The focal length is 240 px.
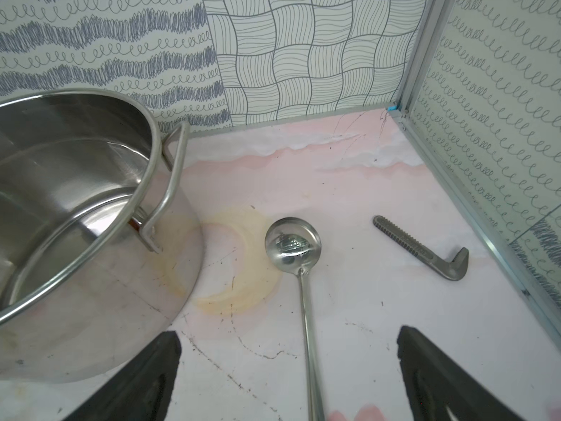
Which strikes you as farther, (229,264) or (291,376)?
(229,264)

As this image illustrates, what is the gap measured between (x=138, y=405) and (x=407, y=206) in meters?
0.385

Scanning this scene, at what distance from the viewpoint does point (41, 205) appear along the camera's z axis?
13.61 inches

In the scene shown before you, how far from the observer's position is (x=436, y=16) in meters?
0.413

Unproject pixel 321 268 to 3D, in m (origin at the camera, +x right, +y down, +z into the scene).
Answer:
(0.054, 0.072, 0.321)

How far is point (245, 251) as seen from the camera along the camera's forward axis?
1.116 feet

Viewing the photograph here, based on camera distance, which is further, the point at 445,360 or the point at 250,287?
the point at 250,287

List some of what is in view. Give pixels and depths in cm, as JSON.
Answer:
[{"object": "grey hooked metal bar", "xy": [424, 250], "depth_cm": 31.5}]

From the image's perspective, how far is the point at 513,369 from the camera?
249 millimetres

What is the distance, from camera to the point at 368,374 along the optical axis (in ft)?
0.832

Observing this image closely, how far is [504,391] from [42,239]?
597 mm

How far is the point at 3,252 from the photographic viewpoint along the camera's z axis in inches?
12.53

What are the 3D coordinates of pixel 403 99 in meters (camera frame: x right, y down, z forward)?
(0.280, -0.235, 0.534)

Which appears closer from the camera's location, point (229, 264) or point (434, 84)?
point (229, 264)

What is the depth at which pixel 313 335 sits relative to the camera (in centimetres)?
27.7

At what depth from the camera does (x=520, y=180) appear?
0.337 metres

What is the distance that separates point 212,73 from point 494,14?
17.58 inches

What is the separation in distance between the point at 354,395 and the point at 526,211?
341 mm
